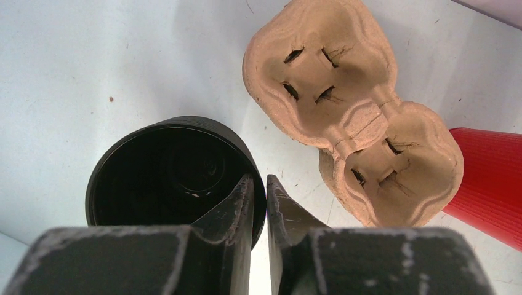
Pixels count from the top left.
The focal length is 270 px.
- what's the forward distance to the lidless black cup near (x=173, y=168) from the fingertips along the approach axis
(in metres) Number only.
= 0.044
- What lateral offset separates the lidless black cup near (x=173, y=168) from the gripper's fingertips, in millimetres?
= left: 71
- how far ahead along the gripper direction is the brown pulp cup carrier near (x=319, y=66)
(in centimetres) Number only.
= 12.7
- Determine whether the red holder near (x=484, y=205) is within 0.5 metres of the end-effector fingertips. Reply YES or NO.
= YES
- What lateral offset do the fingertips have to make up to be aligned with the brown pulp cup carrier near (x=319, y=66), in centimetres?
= right: 5.4
